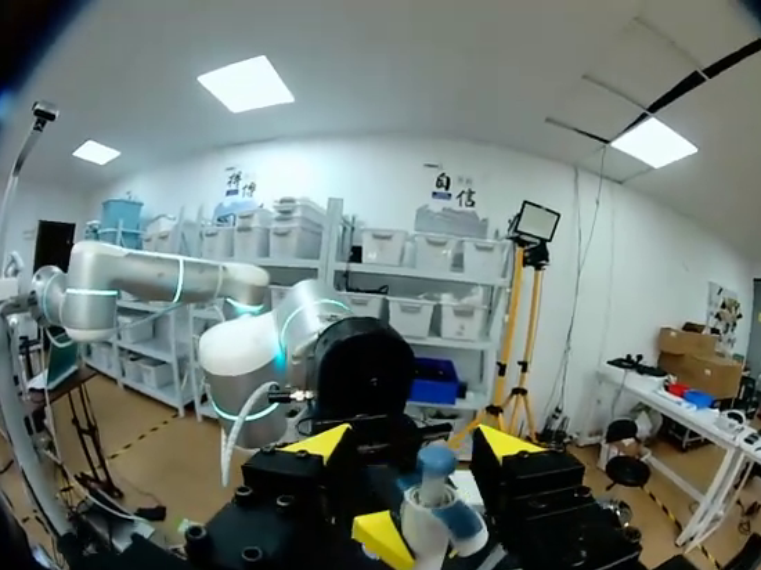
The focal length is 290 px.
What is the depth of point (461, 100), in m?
1.602
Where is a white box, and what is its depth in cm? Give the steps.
Pixel: (411, 314)
Edge pixels: (389, 315), (430, 319)
Size in the image = √((430 - 389)² + (319 - 315)²) = 41 px
Real size ≈ 24.9 cm
Distance from the camera = focal length · real size / size in the image = 290 · 24.9 / 41 = 176.1 cm
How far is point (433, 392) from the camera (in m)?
1.808
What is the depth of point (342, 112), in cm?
185.3
